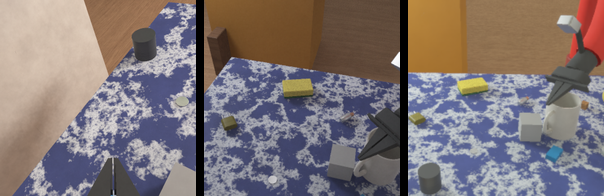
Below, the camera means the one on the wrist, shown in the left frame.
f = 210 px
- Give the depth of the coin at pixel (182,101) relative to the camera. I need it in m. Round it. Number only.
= 0.32
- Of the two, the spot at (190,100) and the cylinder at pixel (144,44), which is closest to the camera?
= spot at (190,100)
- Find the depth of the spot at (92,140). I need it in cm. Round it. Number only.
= 32
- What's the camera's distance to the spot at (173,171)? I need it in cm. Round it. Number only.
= 21
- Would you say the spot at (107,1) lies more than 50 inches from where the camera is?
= yes
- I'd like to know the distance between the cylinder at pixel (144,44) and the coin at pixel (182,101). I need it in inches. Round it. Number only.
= 5
